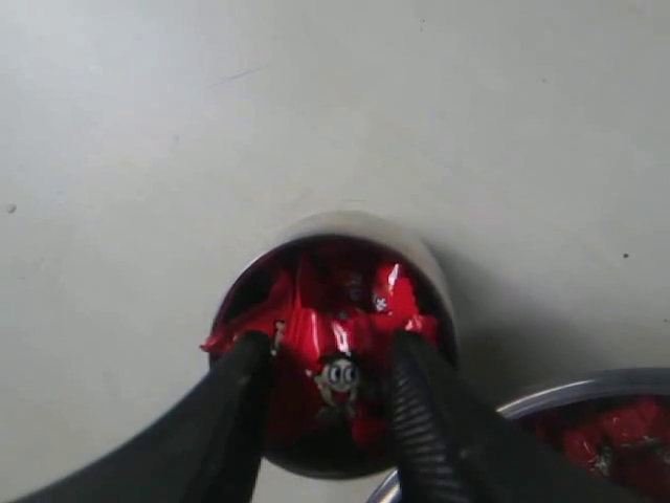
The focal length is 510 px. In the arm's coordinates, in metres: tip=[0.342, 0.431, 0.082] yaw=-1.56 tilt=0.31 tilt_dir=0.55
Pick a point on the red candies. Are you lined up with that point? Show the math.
Red candies: pixel (335, 378)
Where the gripper would land: (335, 355)
Error right in the image ≈ 0.001 m
Error up in the image ≈ -0.006 m
Image right, in the arm's axes = (cos(yaw), sin(yaw)) = (cos(-1.56), sin(-1.56)) = (0.011, -1.000)
Image up, in the arm's axes = (-sin(yaw), cos(yaw)) = (1.000, 0.011)
Move = error right · image right + error up · image up = 0.001 · (0.011, -1.000) + (-0.006) · (1.000, 0.011) = (-0.006, -0.001) m
New position = tip + move = (0.342, 0.431) + (-0.006, -0.001) = (0.336, 0.430) m
Length of the move = √((-0.006)² + (-0.001)²) = 0.006 m
Lined up (within 0.02 m)? 0.006 < 0.02, so yes
